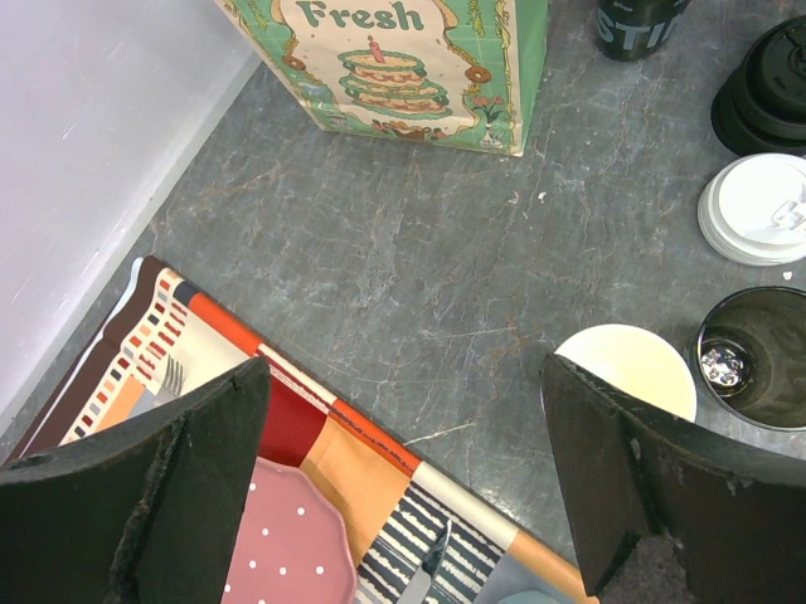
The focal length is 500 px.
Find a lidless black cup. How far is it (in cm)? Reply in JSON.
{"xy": [756, 359], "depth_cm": 37.5}
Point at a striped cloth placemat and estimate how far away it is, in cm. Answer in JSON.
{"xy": [189, 334], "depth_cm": 49.6}
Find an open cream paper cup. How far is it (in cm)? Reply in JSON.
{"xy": [626, 364], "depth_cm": 31.1}
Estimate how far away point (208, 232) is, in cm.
52.0
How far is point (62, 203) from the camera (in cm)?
48.7
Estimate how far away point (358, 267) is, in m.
0.473
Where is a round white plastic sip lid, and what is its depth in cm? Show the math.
Pixel: (756, 208)
Edge pixels: (751, 155), (751, 264)
Span in the image = 264 - 155 = 109 px
Real span ~ 8.6 cm
Distance from the camera = focal length * real span / span in the image = 500 * 8.6 / 109 = 39.4 cm
